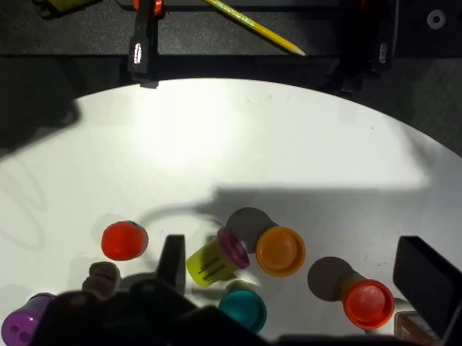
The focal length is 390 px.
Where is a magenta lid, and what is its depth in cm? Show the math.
Location: (229, 242)
Opposite edges: (219, 229), (247, 266)
Span in the image = √((247 − 219)² + (266 − 229)²) = 46 px
True span ≈ 4.9 cm
Depth = focal length × true span / span in the image = 390 × 4.9 / 46 = 41.5 cm
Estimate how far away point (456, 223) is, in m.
0.45
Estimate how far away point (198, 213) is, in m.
0.45
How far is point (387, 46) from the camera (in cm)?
40.1
